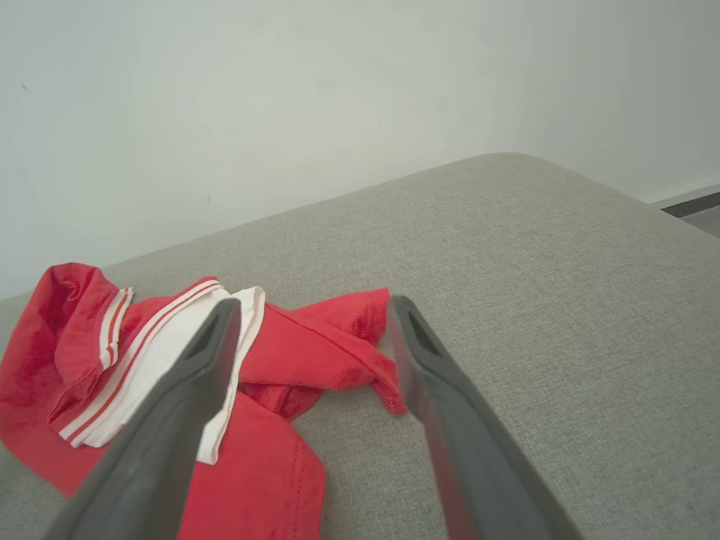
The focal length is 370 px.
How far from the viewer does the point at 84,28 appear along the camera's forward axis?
1.671 feet

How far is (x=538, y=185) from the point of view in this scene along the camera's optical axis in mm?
432

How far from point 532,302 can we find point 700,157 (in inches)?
32.04

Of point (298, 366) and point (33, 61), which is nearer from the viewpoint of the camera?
point (298, 366)

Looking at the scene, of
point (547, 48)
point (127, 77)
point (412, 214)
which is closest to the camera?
point (412, 214)

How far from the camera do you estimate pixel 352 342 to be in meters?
0.219

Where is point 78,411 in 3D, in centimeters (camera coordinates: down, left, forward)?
(9.8, 19.6, 22.9)

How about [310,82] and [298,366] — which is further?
[310,82]

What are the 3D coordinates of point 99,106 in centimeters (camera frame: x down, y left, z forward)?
(-26.1, 41.1, 55.7)

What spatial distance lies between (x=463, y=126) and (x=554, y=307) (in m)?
0.506

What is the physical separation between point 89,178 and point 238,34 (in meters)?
0.346

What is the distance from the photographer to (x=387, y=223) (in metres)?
0.406

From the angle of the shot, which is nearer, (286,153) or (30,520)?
(30,520)

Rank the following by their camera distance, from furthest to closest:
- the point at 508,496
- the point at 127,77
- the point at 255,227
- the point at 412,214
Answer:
the point at 127,77, the point at 255,227, the point at 412,214, the point at 508,496

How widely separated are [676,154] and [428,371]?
968mm

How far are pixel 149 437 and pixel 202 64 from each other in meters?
0.644

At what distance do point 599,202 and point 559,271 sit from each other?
0.136 metres

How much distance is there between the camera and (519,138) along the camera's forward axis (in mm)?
717

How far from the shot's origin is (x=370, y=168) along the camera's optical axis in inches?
27.22

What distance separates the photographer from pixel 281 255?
0.388 meters

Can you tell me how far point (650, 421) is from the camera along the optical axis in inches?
7.87

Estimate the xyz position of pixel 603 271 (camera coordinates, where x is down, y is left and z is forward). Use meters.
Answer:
(0.002, -0.182, 0.290)

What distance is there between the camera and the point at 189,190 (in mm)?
645
